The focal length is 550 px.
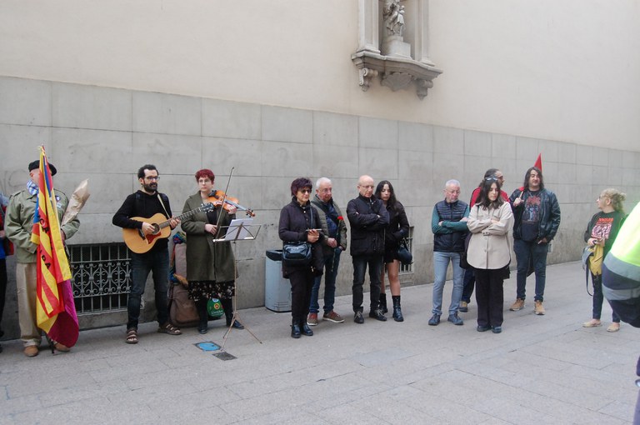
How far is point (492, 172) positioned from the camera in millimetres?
7293

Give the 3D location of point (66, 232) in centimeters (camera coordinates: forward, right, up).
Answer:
(582, -269, -22)

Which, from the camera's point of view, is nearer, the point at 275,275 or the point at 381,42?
the point at 275,275

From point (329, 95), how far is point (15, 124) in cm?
457

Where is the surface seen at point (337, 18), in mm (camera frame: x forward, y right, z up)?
(8938, 291, 3152)

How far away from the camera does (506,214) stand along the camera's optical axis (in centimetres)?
668

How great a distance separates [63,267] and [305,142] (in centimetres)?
412

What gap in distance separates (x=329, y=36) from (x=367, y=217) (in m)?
3.53

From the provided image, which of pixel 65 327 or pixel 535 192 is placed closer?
pixel 65 327

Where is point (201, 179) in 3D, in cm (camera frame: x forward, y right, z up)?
(654, -141, 39)

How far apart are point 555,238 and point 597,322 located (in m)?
6.32

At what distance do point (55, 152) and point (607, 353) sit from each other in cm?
653

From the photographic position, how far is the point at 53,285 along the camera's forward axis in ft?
18.2

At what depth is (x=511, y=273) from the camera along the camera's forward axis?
37.6 ft

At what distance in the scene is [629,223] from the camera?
237cm

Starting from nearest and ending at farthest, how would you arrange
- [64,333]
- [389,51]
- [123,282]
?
[64,333] < [123,282] < [389,51]

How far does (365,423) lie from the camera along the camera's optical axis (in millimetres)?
4039

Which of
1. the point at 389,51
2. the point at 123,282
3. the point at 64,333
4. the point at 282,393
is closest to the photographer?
the point at 282,393

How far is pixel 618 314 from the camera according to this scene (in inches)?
96.8

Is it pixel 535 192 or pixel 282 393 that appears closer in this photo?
pixel 282 393

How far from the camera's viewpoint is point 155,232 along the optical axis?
6203 mm

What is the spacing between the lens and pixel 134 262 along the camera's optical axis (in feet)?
20.4

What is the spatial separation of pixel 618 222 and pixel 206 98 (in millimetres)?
5517
